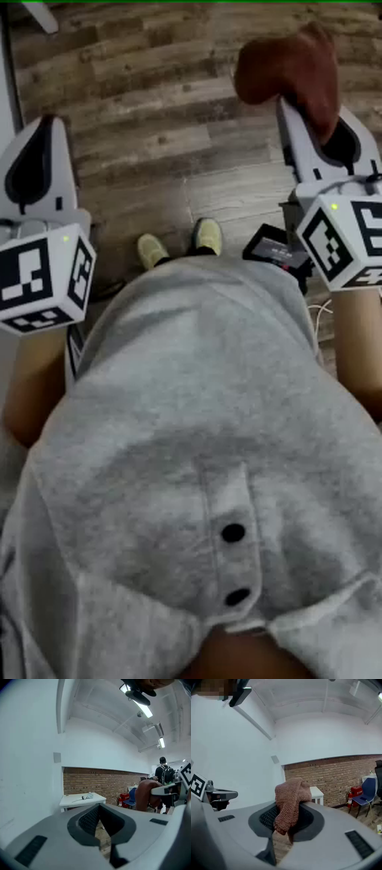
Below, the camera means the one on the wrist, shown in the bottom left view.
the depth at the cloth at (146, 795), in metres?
0.178 m

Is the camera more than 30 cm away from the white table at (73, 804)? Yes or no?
yes

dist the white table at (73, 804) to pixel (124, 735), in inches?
134.3 in

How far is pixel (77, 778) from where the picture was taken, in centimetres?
148.5 cm

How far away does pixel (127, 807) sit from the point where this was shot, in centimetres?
181.2 cm

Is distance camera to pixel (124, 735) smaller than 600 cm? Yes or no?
yes

